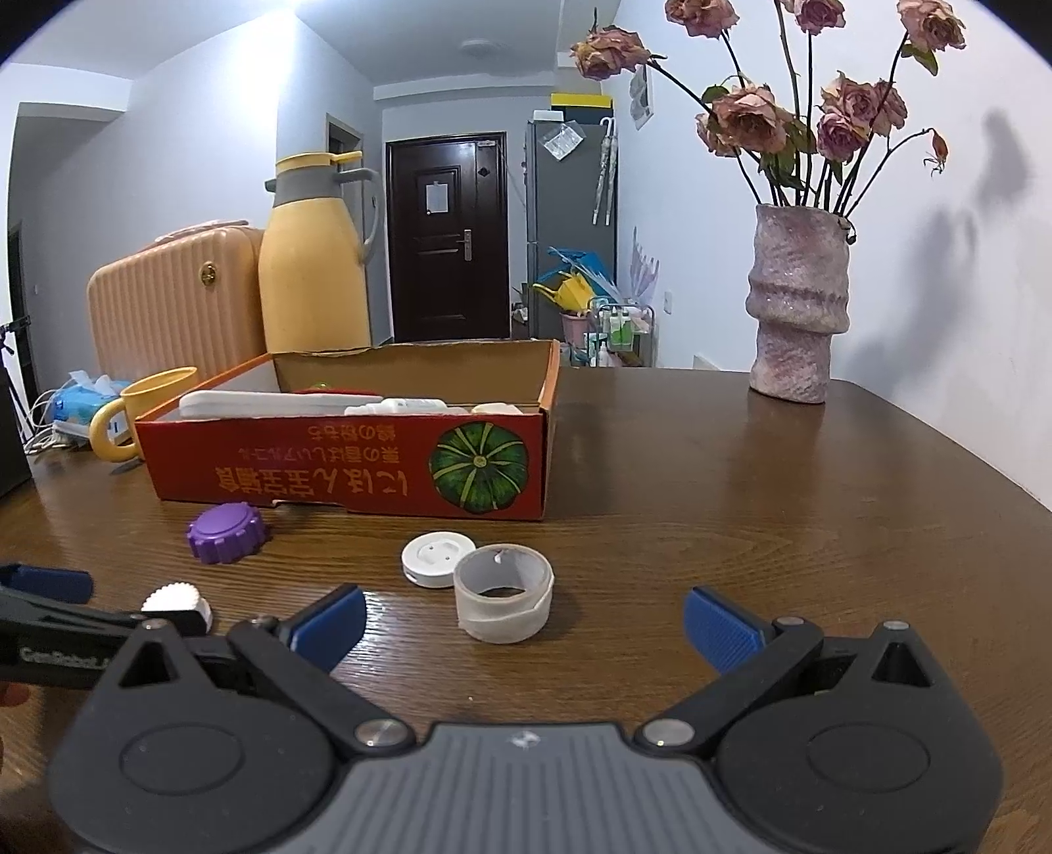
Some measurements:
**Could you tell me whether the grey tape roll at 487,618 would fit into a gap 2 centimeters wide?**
No.

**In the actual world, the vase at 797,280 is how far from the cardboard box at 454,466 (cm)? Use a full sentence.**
The distance from the vase at 797,280 to the cardboard box at 454,466 is 44.8 centimeters.

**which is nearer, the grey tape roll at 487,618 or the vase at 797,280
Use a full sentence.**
Between the grey tape roll at 487,618 and the vase at 797,280, the one that comes first in depth is the grey tape roll.

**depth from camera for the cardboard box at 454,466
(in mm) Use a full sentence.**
The cardboard box at 454,466 sits 285 millimeters from the camera.

